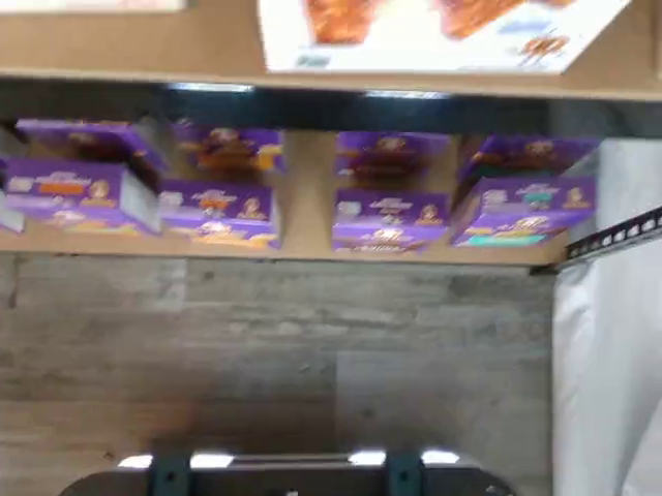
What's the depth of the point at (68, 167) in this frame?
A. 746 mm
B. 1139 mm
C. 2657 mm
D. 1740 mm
A. 746 mm
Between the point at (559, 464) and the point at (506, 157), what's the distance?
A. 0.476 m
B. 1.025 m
A. 0.476 m
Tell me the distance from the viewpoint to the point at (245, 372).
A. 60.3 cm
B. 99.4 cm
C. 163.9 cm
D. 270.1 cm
B. 99.4 cm
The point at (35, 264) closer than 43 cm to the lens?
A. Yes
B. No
B. No
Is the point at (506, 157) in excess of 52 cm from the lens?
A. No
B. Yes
B. Yes
